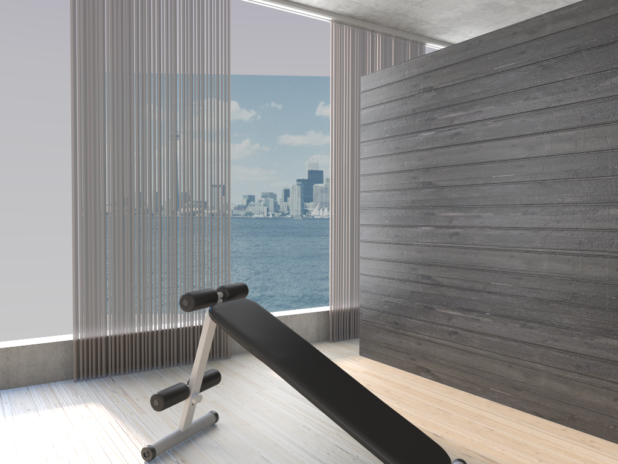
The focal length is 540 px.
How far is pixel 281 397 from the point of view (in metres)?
3.18

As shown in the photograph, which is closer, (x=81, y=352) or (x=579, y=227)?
(x=579, y=227)

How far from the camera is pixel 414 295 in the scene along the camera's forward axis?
3.64 meters

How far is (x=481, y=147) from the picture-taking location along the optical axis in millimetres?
3161

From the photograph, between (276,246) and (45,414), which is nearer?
(45,414)

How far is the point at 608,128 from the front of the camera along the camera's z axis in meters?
2.55

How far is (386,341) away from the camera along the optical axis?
388 cm

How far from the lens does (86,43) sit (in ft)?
11.4

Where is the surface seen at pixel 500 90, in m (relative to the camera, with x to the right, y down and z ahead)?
(1.09, -0.81, 3.05)

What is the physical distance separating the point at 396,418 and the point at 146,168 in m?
2.42

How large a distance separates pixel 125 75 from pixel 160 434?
90.6 inches

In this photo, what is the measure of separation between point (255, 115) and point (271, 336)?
31.8 meters

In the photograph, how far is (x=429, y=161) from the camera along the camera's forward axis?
351cm

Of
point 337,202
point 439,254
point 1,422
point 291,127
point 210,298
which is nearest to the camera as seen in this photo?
point 210,298

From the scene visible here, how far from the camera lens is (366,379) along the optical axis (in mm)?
3529

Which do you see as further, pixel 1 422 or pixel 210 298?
pixel 1 422

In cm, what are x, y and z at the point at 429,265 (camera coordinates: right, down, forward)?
(79, 22, 353)

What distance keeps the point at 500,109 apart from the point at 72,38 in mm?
2659

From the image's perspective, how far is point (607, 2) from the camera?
2.55m

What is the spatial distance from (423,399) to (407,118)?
1.84 m

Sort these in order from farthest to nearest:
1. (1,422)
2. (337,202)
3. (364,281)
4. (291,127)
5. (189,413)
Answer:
(291,127), (337,202), (364,281), (1,422), (189,413)

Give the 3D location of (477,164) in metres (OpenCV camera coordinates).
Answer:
(1.00, -0.40, 3.20)

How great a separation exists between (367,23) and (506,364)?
3.09 m
